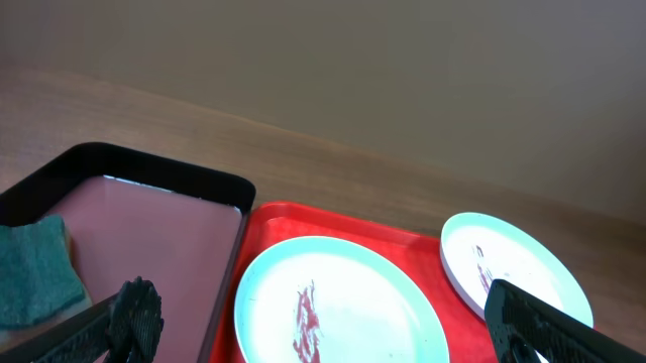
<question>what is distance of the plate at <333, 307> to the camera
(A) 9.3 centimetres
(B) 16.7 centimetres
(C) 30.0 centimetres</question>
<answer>(C) 30.0 centimetres</answer>
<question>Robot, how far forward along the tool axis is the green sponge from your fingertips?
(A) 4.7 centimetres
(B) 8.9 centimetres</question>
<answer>(B) 8.9 centimetres</answer>
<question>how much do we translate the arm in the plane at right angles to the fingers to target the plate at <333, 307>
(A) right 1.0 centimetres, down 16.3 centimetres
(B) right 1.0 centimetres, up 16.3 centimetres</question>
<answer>(A) right 1.0 centimetres, down 16.3 centimetres</answer>
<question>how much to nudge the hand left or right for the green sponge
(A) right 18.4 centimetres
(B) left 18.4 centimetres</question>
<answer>(B) left 18.4 centimetres</answer>
